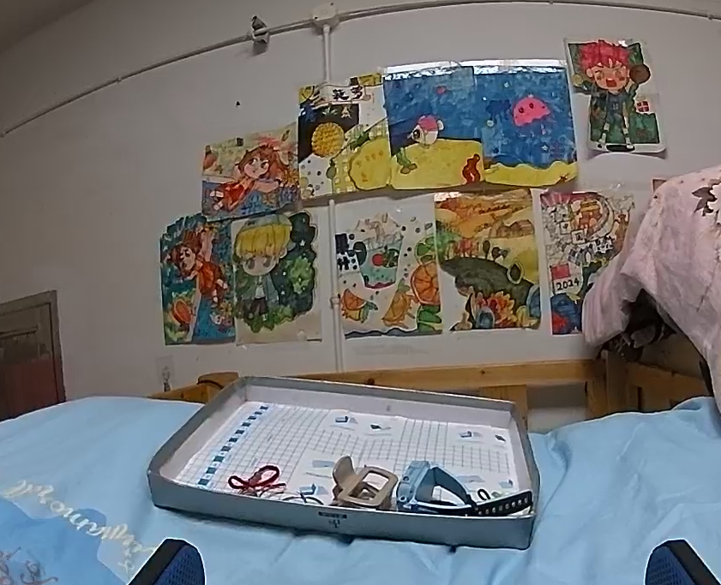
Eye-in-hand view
**What depth would a depth sensor at the camera report for the surface at (387, 308)? Tell me briefly.**
137 cm.

**In the actual world, the surface at (109, 516) is how far from the surface at (613, 144)? Tell me briefly.**
About 138 cm apart.

**Measure the surface at (387, 308) to the surface at (15, 165), straight line. Tell me briefly.**
Approximately 161 cm.

**Give me the range from the camera to the surface at (613, 144). Tell me briefly.**
Depth: 127 cm.

